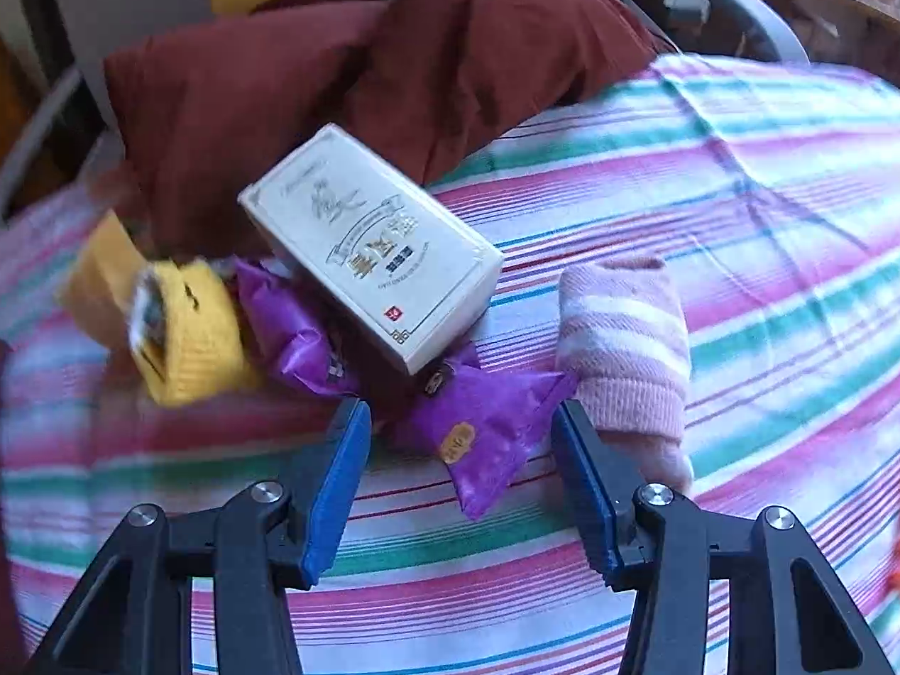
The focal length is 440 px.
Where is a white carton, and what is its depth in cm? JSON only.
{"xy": [340, 214], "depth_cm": 15.9}
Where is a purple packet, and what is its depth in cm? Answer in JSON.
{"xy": [301, 358], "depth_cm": 14.1}
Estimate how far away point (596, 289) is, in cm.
15.6
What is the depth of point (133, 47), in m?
0.244
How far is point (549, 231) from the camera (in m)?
0.216
